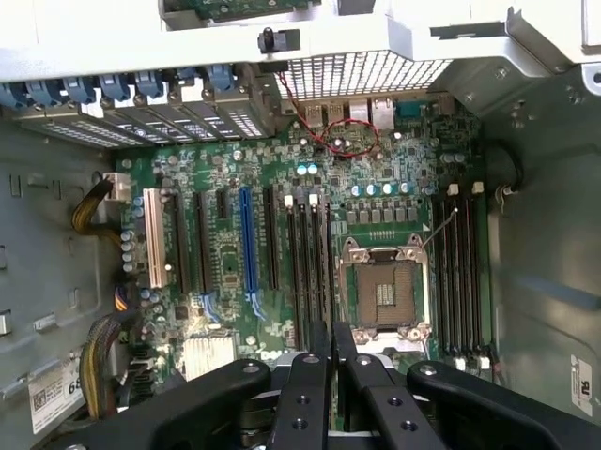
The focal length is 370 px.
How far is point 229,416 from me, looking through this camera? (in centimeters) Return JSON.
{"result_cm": 9.4}
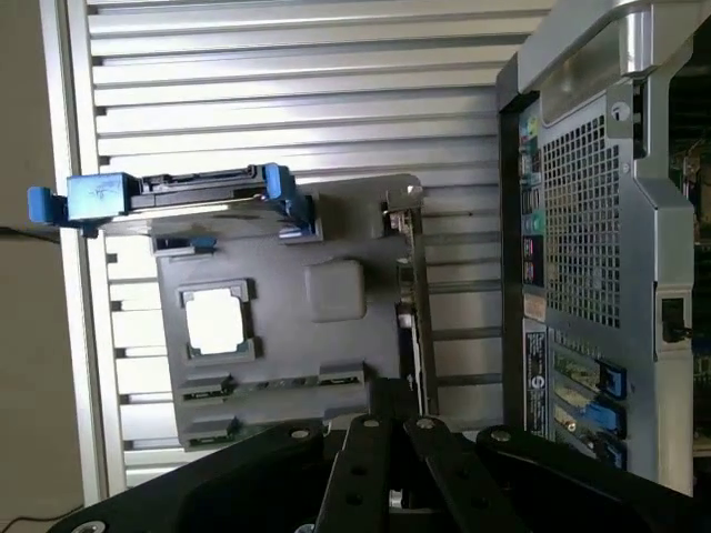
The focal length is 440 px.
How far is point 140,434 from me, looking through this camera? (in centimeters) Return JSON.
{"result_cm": 37.0}
